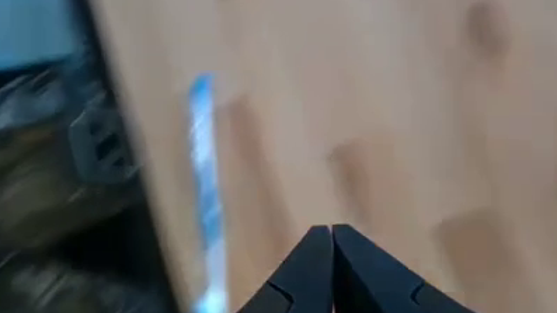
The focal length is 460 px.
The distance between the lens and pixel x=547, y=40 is 10 inches.
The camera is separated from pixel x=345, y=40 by 11 inches.
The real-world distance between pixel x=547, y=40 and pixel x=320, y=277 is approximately 9 inches.
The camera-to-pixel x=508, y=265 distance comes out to 10 inches.
